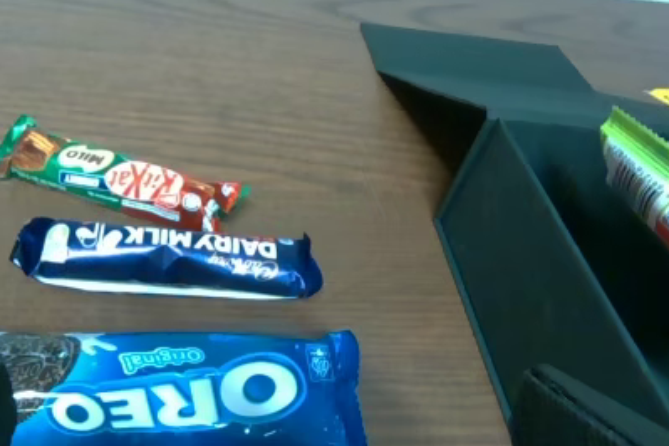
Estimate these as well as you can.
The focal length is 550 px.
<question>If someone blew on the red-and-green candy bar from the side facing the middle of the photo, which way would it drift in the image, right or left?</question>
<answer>left</answer>
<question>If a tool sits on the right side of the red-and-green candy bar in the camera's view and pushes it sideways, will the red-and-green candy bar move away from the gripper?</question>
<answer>yes</answer>
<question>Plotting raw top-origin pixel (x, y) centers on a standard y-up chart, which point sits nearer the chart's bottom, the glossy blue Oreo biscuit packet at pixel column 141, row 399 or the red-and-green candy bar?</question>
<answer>the red-and-green candy bar</answer>
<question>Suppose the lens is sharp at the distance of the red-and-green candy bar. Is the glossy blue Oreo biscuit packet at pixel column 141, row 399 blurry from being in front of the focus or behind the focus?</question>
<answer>in front of the focus</answer>
